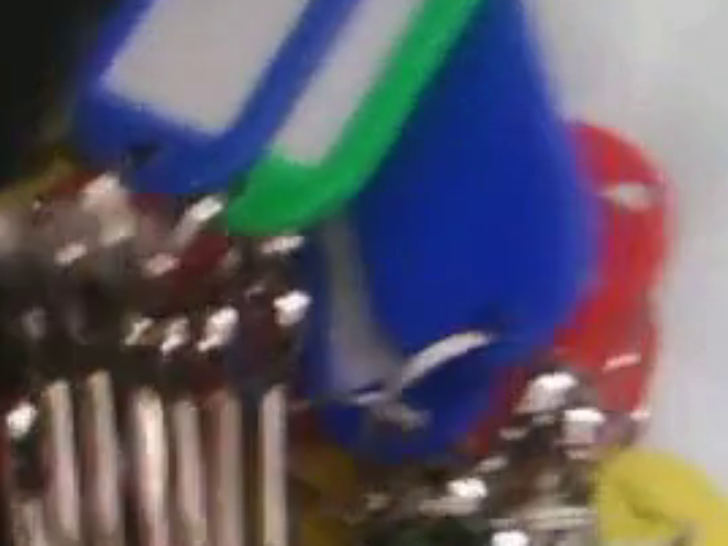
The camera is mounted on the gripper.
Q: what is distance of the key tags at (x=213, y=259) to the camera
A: 101 millimeters
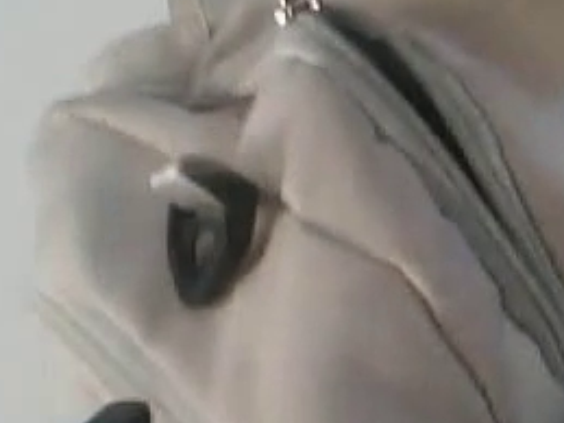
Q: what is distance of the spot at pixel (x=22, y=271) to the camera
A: 513 millimeters
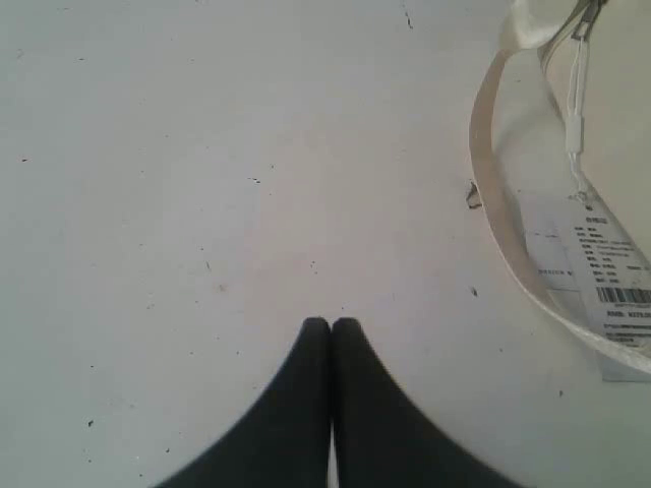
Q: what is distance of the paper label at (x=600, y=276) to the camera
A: 261 millimeters
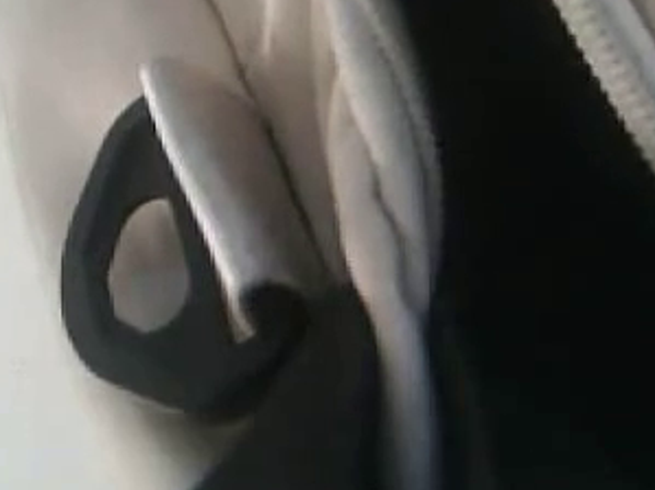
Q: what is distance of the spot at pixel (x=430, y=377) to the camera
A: 97 millimeters
